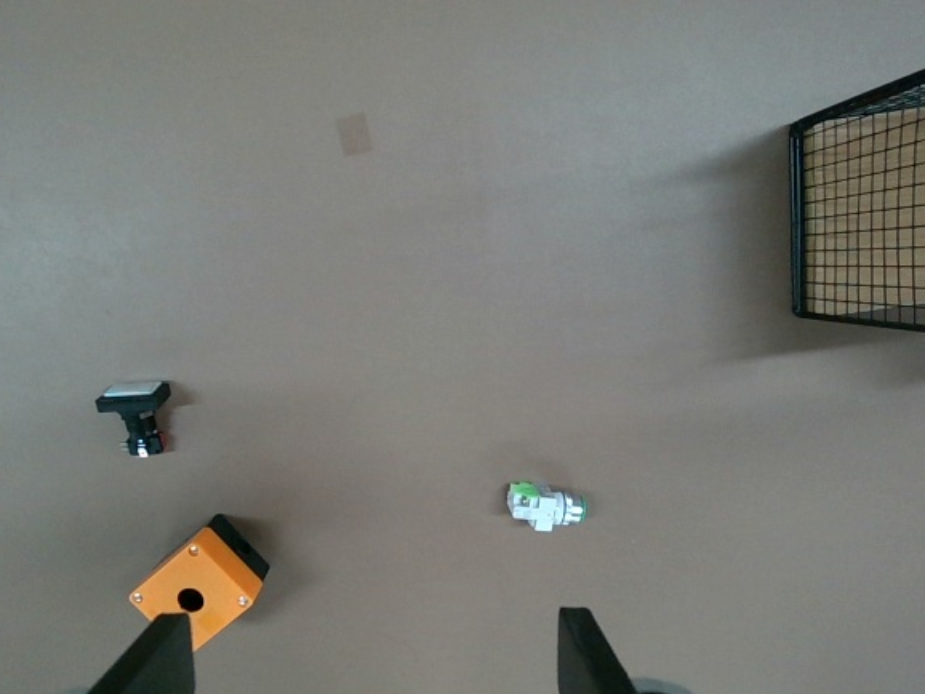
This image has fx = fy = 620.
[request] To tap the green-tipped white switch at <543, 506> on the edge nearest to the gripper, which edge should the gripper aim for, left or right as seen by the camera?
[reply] Left
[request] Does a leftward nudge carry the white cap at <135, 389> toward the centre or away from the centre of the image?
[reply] Away from the centre
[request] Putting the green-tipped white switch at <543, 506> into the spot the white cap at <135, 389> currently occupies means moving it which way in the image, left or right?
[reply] Left
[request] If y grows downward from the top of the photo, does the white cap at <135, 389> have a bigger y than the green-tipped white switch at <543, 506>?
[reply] No
